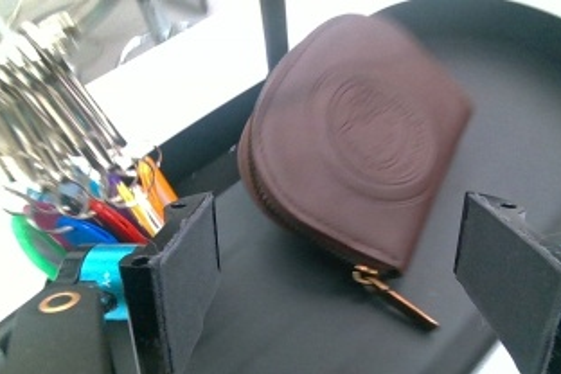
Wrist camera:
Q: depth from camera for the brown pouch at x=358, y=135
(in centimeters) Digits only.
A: 15
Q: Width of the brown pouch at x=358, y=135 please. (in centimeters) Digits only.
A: 8
